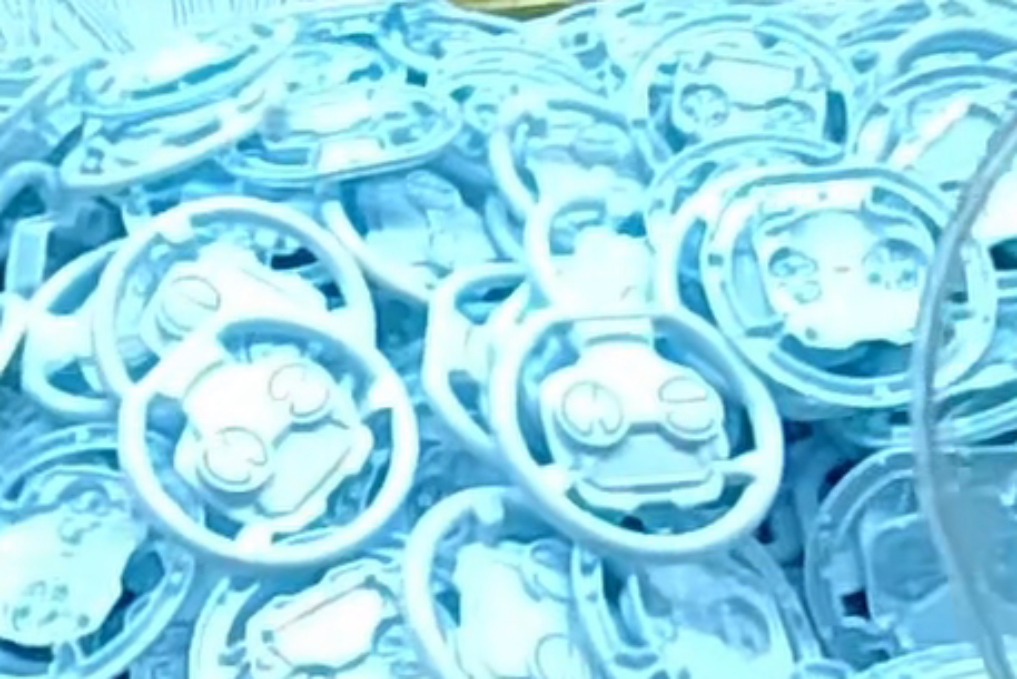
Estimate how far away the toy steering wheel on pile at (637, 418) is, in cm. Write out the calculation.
Edges: (492, 433), (784, 433)
Actual span ~ 10.5 cm
Apparent span = 784 - 492 = 292 px
Focal length ~ 1510 px
Depth = focal length * actual span / apparent span = 1510 * 10.5 / 292 = 54.3 cm
